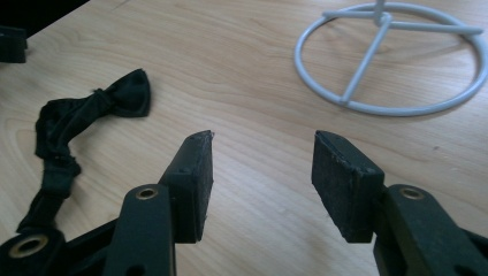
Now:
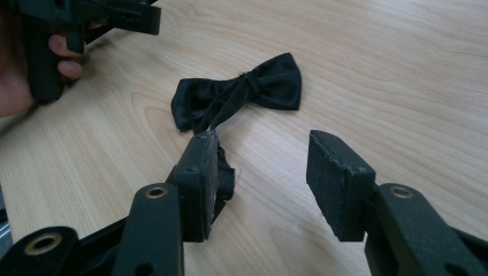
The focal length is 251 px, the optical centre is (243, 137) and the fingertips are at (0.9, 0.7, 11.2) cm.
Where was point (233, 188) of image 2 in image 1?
[70, 187]
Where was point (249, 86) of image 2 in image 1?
[102, 100]
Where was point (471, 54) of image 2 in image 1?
[280, 57]
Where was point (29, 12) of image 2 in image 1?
out of view
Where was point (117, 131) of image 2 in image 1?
out of view
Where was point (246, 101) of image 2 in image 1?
[103, 113]
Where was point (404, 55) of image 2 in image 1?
[236, 61]
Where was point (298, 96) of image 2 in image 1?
[147, 103]
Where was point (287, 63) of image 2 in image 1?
[138, 77]
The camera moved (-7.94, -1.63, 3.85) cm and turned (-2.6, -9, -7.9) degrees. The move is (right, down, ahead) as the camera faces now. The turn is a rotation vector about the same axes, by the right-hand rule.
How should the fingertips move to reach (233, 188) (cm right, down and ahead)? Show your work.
Same point in image 1: (70, 187)
Lens distortion: small
Corrected for the turn = (70, 187) rotated by (2.6, 9, 7.9) degrees = (120, 152)
Parallax in x = 120 - 233 = -113 px
Pixels from centre = 120 - 243 = -123 px
Depth = (focal length · move right - pixels from centre · move ahead) / parallax = (251 · (-7.94) - (-123) · 3.85) / (-113) = (-1992.94 - (-473.55)) / (-113) = -1519.39 / (-113) = 13.4 cm
Right of the camera = (x - centre x) · depth / focal length = (233 - 243) · 13.4 / 251 = -0.5 cm
Down from the camera = (y - centre y) · depth / focal length = (188 - 137) · 13.4 / 251 = 2.7 cm
Offset = (right, down, depth) - fingertips = (-0.5, 2.7, 13.4) - (0.9, 0.7, 11.2) = (-1.4, 2.0, 2.2) cm
Between the fingers? no
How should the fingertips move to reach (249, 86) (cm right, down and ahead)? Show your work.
Same point in image 1: (102, 100)
Lens distortion: small
Corrected for the turn = (102, 100) rotated by (2.6, 9, 7.9) degrees = (156, 76)
Parallax in x = 156 - 249 = -93 px
Pixels from centre = 156 - 243 = -87 px
Depth = (focal length · move right - pixels from centre · move ahead) / parallax = (251 · (-7.94) - (-87) · 3.85) / (-93) = (-1992.94 - (-334.95)) / (-93) = -1657.99 / (-93) = 17.8 cm
Right of the camera = (x - centre x) · depth / focal length = (249 - 243) · 17.8 / 251 = 0.4 cm
Down from the camera = (y - centre y) · depth / focal length = (86 - 137) · 17.8 / 251 = -3.6 cm
Offset = (right, down, depth) - fingertips = (0.4, -3.6, 17.8) - (0.9, 0.7, 11.2) = (-0.5, -4.3, 6.6) cm
Between the fingers? no
